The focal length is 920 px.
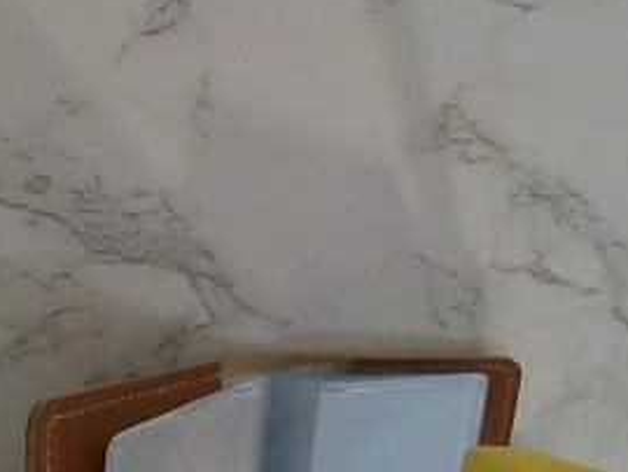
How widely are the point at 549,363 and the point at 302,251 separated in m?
0.10

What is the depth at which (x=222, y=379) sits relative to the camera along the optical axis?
0.20 metres

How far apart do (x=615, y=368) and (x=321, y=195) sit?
0.13 metres

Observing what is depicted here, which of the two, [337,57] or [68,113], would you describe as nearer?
[68,113]

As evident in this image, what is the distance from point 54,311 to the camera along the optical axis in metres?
0.18

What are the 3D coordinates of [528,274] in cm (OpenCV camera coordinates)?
(5.9, 1.1, 26.9)

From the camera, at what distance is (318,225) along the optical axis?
0.726 ft

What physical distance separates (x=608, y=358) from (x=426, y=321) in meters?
0.08

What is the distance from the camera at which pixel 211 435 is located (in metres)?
0.19

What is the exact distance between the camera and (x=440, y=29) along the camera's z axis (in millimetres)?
235

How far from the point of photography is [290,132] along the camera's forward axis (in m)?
0.21

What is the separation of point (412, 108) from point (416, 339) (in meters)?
0.06

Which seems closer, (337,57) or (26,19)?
(26,19)

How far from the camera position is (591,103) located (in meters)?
0.27

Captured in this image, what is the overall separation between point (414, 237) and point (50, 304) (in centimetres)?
9.9

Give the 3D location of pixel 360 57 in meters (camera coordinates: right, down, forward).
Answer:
(0.011, -0.043, 0.221)

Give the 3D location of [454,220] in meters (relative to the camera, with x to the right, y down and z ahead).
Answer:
(0.036, -0.004, 0.248)

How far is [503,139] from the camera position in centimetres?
25.4

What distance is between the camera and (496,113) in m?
0.25

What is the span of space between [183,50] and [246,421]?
8.1 cm
